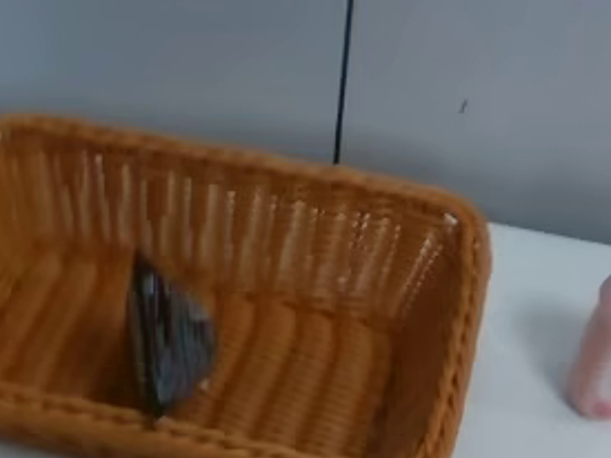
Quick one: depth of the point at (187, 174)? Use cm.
72.5 cm
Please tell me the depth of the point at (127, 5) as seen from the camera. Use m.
0.775 m
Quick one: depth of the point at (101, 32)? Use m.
0.794 m
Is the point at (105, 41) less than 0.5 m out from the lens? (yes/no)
no
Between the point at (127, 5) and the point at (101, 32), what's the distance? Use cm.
3.0 cm
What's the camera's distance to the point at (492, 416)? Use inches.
28.5 in
